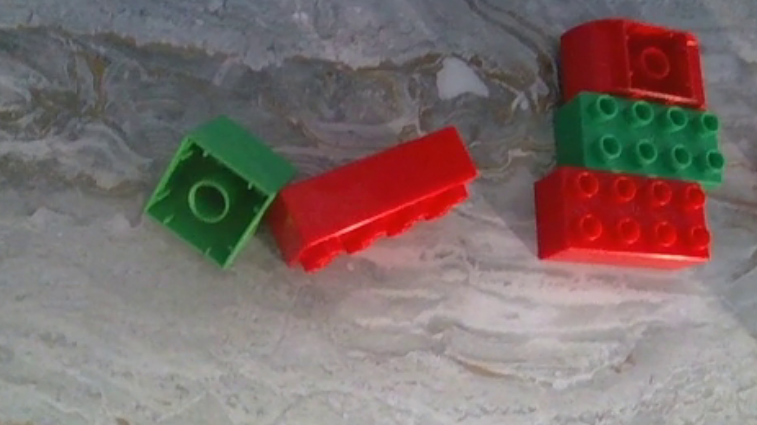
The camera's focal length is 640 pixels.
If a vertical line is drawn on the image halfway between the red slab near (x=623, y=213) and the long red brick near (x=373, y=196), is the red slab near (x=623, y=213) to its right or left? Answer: Right.
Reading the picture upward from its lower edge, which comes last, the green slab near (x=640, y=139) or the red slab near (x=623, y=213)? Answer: The green slab.
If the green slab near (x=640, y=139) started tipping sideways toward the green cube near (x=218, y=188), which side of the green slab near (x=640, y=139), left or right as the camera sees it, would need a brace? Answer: Left.
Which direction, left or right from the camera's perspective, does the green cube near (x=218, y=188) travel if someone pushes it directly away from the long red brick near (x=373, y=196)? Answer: Left.
